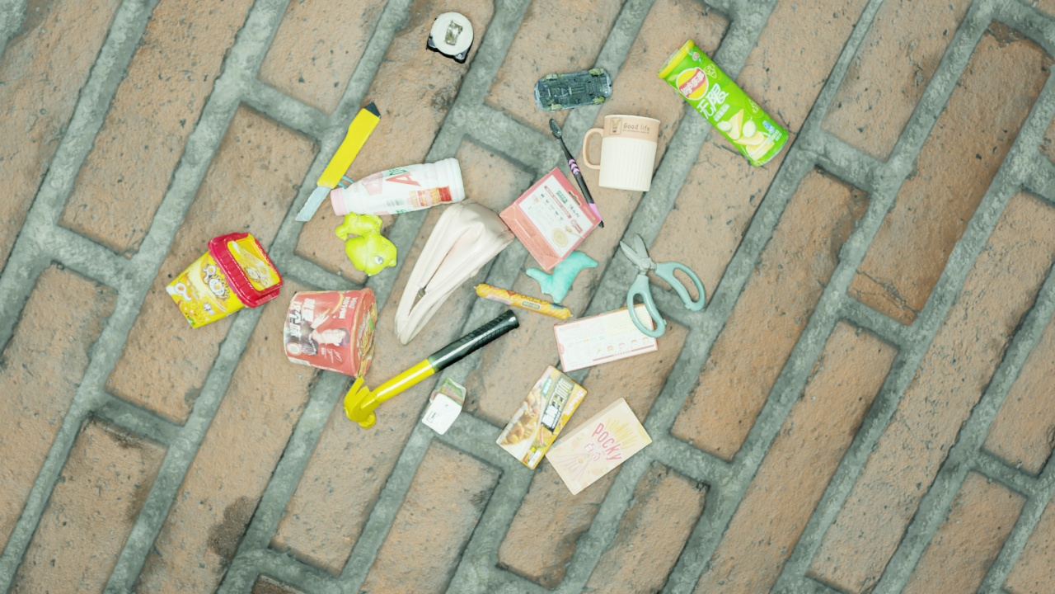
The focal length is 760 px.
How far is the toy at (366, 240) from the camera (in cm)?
117.0
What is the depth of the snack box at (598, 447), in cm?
123.0
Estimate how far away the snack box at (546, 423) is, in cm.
121.0
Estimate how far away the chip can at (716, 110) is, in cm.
116.0
